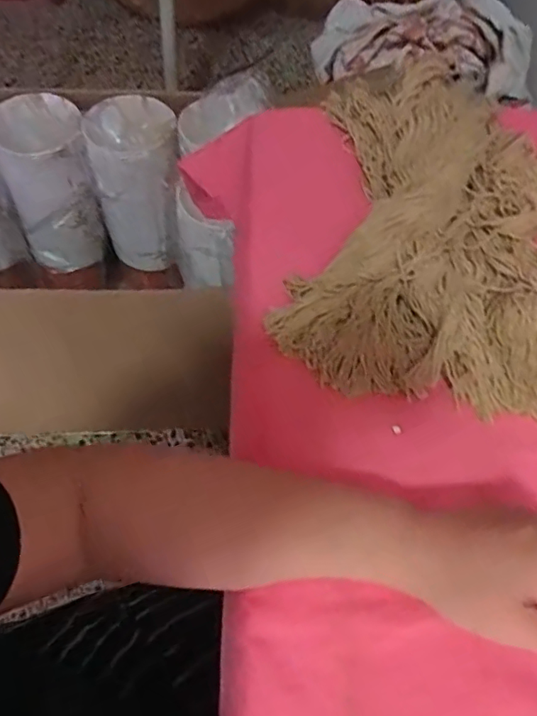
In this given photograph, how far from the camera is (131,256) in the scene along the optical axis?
4.081ft

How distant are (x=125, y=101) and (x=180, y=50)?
3.900 ft

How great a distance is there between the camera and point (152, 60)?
2.104 meters

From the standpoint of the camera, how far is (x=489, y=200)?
467 millimetres

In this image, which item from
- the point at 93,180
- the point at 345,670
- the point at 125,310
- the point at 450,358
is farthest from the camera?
the point at 93,180

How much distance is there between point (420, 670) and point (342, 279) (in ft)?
0.870

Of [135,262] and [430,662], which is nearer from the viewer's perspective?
[430,662]

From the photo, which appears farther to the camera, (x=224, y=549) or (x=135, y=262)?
(x=135, y=262)

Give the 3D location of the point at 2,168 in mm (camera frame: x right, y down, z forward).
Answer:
(-483, -342, 1019)

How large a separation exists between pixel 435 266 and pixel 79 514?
28.9 centimetres

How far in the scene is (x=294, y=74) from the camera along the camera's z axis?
2102mm

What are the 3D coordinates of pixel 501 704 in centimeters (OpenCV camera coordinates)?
(13.2, 19.6, 31.7)

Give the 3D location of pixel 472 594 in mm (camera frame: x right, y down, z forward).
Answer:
(105, 122, 290)

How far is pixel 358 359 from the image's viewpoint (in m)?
0.417

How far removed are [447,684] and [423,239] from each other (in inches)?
11.59

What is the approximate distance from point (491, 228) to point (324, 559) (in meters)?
0.288

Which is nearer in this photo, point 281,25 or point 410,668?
point 410,668

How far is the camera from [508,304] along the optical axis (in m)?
0.435

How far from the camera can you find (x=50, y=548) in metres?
0.300

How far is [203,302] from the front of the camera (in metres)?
0.830

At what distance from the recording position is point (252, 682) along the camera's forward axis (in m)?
0.317

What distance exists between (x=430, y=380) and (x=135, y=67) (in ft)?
6.856

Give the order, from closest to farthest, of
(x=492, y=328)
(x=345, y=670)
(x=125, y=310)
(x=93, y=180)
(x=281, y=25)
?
1. (x=345, y=670)
2. (x=492, y=328)
3. (x=125, y=310)
4. (x=93, y=180)
5. (x=281, y=25)
